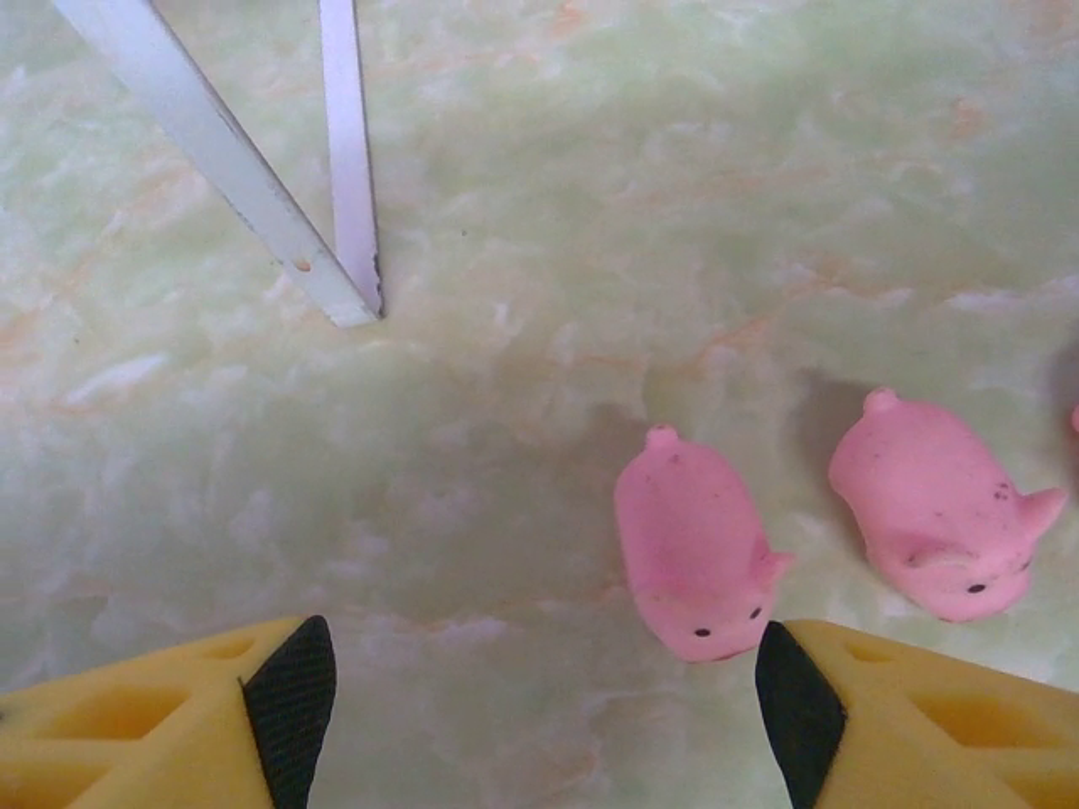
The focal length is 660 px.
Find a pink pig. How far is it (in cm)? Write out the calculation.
Pixel: (702, 565)
Endpoints: (629, 588), (753, 503)
Size in the image = sqrt((753 - 629)**2 + (588 - 503)**2) = 150 px
Actual size ~ 3.1 cm
Distance = focal length * actual size / size in the image = 660 * 3.1 / 150 = 13.6 cm
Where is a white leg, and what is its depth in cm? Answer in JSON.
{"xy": [128, 32], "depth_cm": 9.4}
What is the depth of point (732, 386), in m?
0.168
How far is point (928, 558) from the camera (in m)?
0.127
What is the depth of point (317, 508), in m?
0.169
